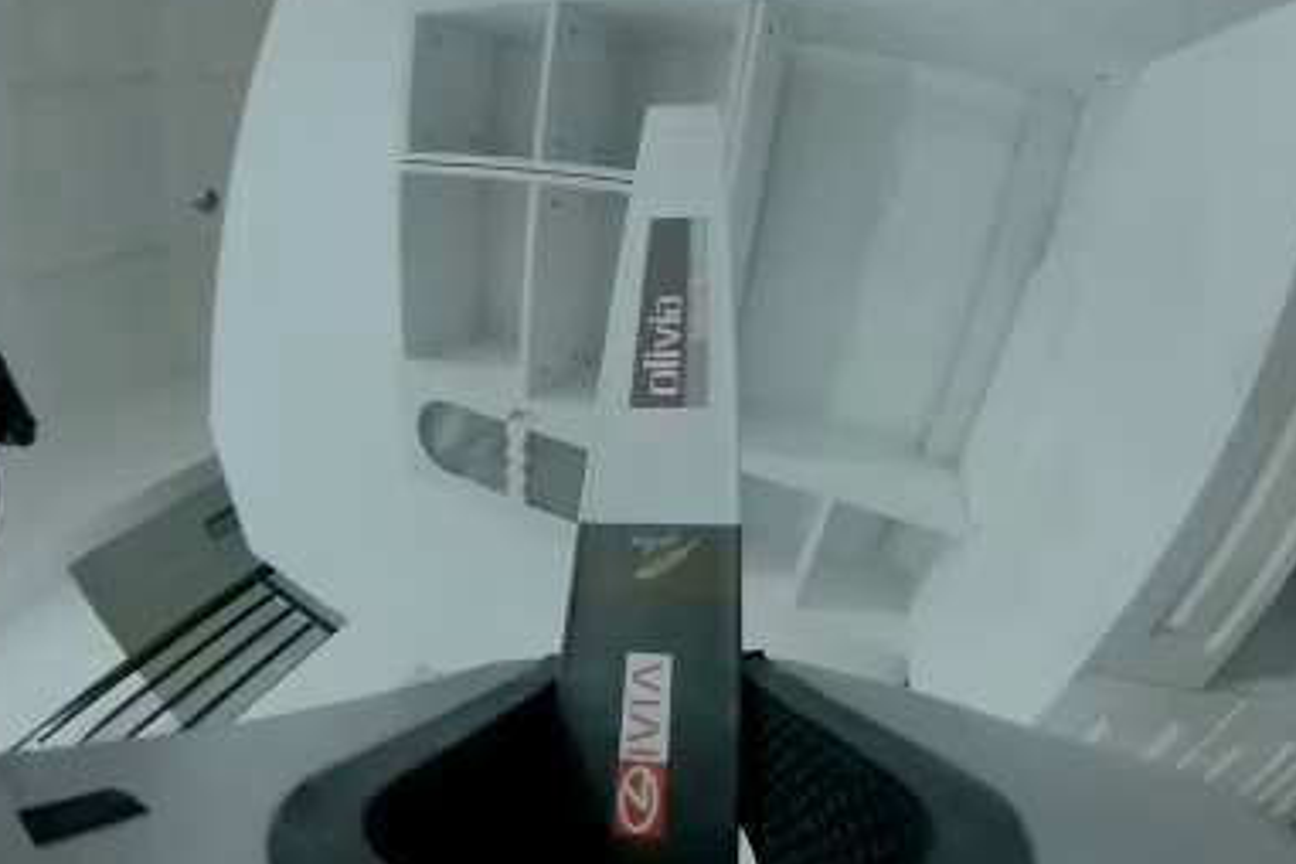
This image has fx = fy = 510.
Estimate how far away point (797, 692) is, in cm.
8.6
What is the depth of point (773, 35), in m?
0.658
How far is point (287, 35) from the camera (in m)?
1.137
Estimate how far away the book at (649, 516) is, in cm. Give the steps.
Real size ≈ 3.4 cm
Edges: (579, 510), (738, 525)
Apparent size = √((738 − 579)² + (525 − 510)²) = 160 px
Depth = focal length × real size / apparent size = 510 × 3.4 / 160 = 10.8 cm
